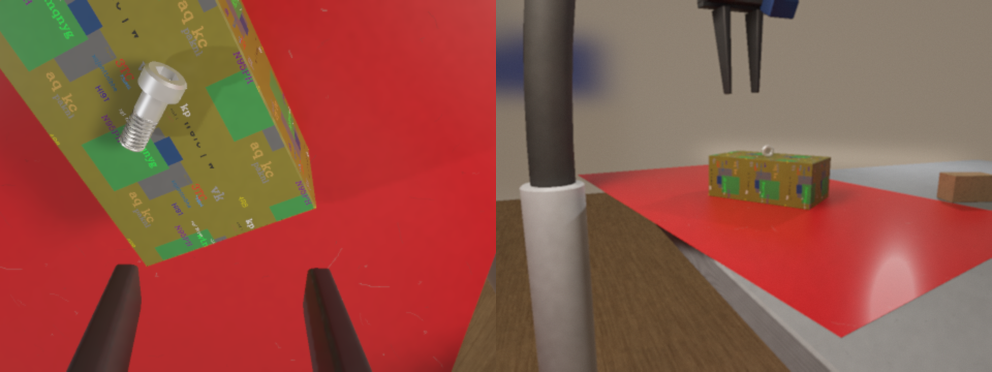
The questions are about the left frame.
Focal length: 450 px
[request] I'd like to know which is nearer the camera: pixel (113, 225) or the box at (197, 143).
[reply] the box at (197, 143)
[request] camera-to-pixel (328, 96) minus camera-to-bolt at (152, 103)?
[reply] 8 cm
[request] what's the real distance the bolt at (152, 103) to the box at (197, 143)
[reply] 3 cm
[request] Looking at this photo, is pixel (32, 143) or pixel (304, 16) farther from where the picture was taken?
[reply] pixel (32, 143)
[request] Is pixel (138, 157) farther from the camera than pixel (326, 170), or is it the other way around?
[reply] pixel (326, 170)
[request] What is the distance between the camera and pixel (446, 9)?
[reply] 24 cm
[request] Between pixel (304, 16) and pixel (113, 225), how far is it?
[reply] 19 cm
